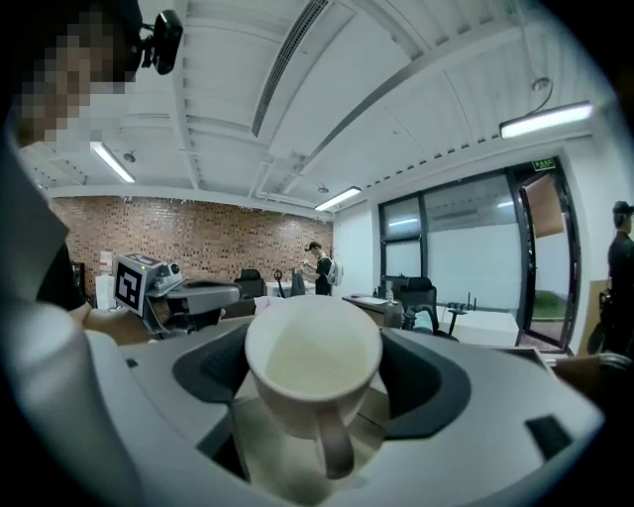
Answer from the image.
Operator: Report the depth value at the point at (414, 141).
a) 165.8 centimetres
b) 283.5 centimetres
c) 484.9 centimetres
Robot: a
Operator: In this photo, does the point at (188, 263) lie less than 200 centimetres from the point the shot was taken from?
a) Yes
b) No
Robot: b
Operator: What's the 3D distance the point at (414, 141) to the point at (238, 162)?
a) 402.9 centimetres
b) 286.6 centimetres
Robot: b
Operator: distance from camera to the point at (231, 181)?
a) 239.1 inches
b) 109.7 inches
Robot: b
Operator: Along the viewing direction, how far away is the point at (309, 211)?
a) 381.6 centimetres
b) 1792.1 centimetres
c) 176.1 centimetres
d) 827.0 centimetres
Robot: a
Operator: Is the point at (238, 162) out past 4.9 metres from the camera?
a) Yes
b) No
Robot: b
